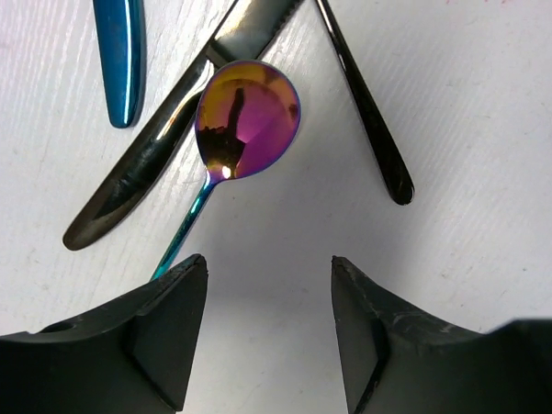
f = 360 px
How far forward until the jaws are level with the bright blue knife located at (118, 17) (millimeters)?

66 mm in the pointing direction.

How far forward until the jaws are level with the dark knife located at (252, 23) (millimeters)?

68 mm in the pointing direction.

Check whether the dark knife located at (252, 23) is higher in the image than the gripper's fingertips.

Yes.

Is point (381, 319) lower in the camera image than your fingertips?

Yes.

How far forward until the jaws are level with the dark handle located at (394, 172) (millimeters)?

38 mm in the pointing direction.

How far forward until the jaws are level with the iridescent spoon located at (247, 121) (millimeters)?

31 mm in the pointing direction.

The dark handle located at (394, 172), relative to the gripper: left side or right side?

It's right for the dark handle located at (394, 172).

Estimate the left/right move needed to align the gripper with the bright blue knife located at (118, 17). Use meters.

0.057 m left, roughly.

